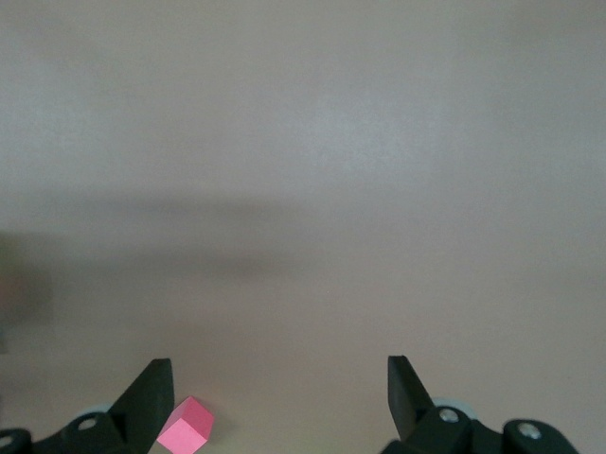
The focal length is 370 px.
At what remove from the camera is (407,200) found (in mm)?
595

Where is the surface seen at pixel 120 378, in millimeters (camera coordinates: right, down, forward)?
(-324, 264, 638)

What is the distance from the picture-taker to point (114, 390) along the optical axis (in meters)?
0.642

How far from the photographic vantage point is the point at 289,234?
601 millimetres

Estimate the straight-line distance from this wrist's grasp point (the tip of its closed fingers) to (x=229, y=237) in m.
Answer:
0.452

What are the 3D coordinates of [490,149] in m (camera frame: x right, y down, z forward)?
(0.296, -0.126, 0.584)

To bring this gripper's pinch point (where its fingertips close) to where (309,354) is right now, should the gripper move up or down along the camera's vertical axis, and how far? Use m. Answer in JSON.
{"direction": "down", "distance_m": 0.160}

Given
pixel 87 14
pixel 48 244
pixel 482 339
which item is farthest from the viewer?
pixel 482 339

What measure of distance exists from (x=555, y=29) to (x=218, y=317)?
27.60 inches

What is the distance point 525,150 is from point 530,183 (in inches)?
2.11

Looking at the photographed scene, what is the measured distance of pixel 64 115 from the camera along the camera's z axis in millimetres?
560

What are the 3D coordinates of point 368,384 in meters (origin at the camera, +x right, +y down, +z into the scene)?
(0.113, 0.278, 0.650)

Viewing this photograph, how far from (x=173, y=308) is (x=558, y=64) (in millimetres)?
730

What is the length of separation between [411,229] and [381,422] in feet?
1.181

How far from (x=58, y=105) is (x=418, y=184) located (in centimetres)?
57.5

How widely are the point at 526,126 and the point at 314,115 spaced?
0.339 metres

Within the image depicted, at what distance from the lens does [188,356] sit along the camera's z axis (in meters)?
0.634

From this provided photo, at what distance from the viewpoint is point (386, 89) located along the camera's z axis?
565mm

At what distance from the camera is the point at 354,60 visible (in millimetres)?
556

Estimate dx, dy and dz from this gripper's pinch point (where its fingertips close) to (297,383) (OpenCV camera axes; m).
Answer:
(-0.002, 0.215, 0.484)

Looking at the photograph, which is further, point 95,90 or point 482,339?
point 482,339

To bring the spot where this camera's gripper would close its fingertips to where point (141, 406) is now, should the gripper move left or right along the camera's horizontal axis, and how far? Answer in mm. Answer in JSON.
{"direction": "left", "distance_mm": 43}

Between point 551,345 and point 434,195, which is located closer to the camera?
point 434,195

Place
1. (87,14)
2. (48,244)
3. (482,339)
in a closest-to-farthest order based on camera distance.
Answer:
(87,14), (48,244), (482,339)

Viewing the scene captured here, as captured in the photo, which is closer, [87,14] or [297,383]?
[87,14]

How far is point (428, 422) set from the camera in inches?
4.10

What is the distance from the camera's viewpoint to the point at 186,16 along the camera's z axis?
1.771 feet
